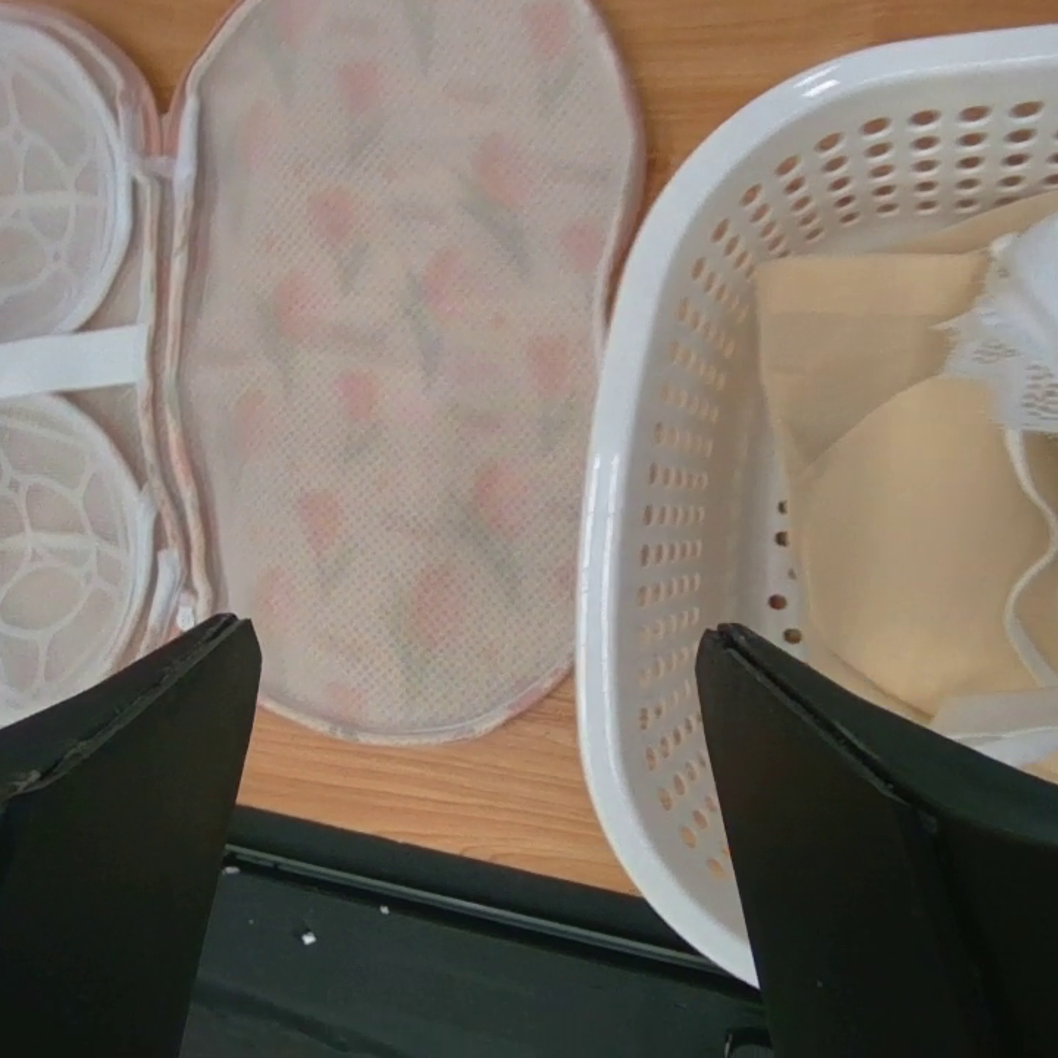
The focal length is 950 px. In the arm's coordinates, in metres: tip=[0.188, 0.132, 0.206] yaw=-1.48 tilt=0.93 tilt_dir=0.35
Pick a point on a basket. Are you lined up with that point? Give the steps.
Basket: at (941, 127)
Spot straight below the gripper: (613, 590)
Gap right in the image ≈ 0.082 m
Gap up in the image ≈ 0.118 m
Image right, in the arm's axes = (cos(yaw), sin(yaw)) = (cos(-1.48), sin(-1.48)) = (0.091, -0.996)
Image up, in the arm's axes = (-sin(yaw), cos(yaw)) = (0.996, 0.091)
Move = gap right × image right + gap up × image up = 0.082 × (0.091, -0.996) + 0.118 × (0.996, 0.091) = (0.125, -0.071) m
Target = tip + move = (0.188, 0.132) + (0.125, -0.071) = (0.313, 0.061) m
Length of the move = √(0.125² + (-0.071)²) = 0.144 m
Lined up (within 0.02 m)? 0.144 ≥ 0.02, so no
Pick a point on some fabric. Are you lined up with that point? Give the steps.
Fabric: at (412, 127)
Spot straight below the gripper: (613, 590)
Gap right in the image ≈ -0.094 m
Gap up in the image ≈ 0.171 m
Image right, in the arm's axes = (cos(yaw), sin(yaw)) = (cos(-1.48), sin(-1.48)) = (0.091, -0.996)
Image up, in the arm's axes = (-sin(yaw), cos(yaw)) = (0.996, 0.091)
Move = gap right × image right + gap up × image up = -0.094 × (0.091, -0.996) + 0.171 × (0.996, 0.091) = (0.162, 0.109) m
Target = tip + move = (0.188, 0.132) + (0.162, 0.109) = (0.350, 0.241) m
Length of the move = √(0.162² + 0.109²) = 0.195 m
Lined up (within 0.02 m)? 0.195 ≥ 0.02, so no
